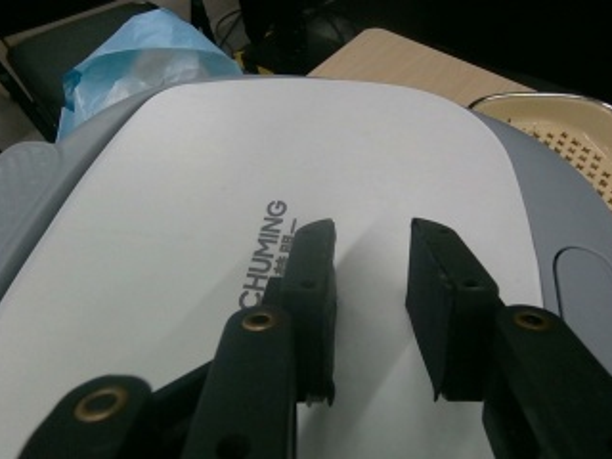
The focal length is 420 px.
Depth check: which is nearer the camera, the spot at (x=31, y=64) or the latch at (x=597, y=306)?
latch at (x=597, y=306)
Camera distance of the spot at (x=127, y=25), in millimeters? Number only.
188
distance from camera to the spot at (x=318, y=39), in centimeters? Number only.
176.0
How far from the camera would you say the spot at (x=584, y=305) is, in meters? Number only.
0.114
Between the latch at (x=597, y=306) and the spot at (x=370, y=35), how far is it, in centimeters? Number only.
60.5
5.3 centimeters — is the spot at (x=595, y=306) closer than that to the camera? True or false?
False
